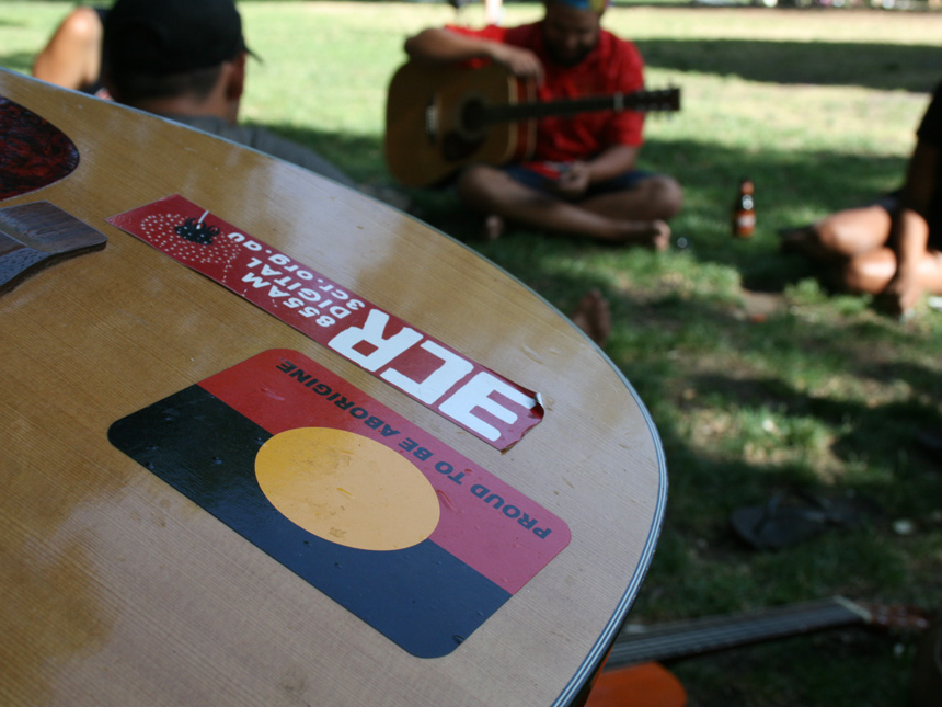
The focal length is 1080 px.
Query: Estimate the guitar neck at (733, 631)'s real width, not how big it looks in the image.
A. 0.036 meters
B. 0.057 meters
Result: B
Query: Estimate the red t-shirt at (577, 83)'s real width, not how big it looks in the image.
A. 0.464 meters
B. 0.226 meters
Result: A
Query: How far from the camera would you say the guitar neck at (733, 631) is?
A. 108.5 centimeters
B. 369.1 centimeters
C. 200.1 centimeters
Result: C
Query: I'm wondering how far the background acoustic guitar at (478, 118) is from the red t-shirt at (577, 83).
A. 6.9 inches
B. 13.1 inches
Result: B
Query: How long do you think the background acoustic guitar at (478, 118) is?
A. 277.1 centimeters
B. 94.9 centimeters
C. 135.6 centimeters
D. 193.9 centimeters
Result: B
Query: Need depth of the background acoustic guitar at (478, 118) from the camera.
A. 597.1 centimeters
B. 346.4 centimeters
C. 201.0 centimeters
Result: B
